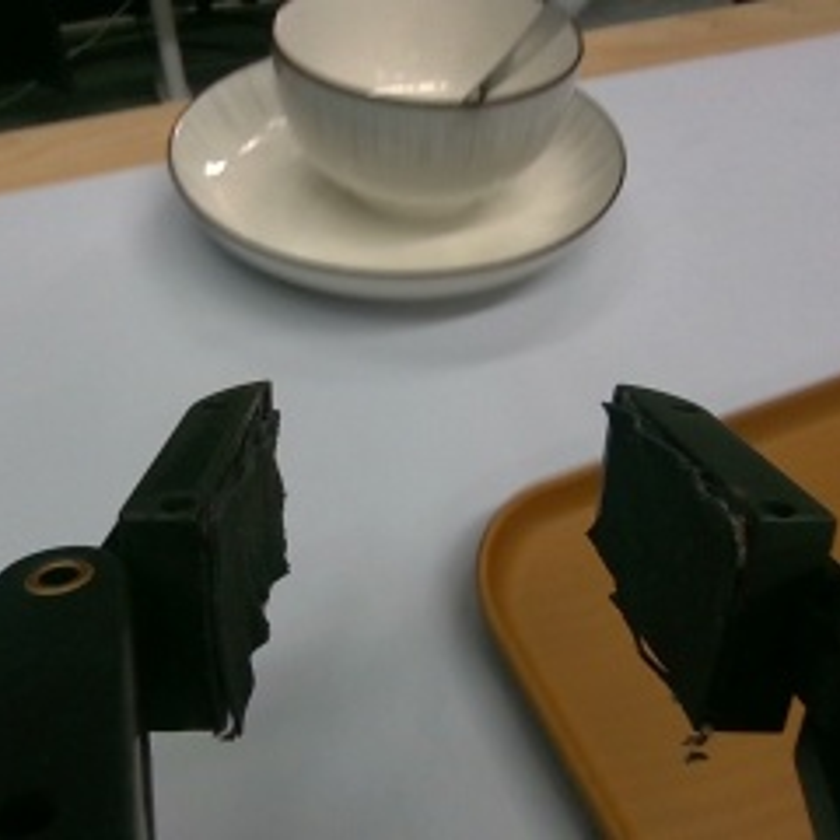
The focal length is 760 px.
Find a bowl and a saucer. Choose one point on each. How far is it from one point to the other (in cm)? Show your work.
Bowl: at (383, 61), depth: about 31.8 cm
Saucer: at (281, 218), depth: about 30.3 cm
Difference in the image plane: about 8.1 cm
Depth difference = 31.8 - 30.3 = 1.5 cm
Straight-line distance = sqrt(difference in the image plane^2 + depth difference^2) = sqrt(8.1^2 + 1.5^2) = 8.2 cm
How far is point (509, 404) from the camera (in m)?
0.253
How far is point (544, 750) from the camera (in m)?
0.179
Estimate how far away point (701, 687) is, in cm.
7.9
